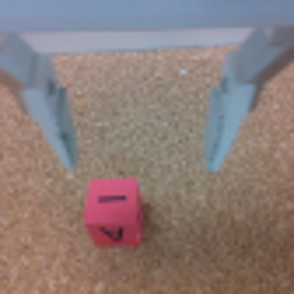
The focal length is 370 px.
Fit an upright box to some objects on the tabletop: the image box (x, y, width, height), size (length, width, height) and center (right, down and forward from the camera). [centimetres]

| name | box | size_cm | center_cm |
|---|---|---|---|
| red cube | [84, 178, 60, 67] | [3.7, 3.7, 3.4] | [-2.1, 4.6, 26.0] |

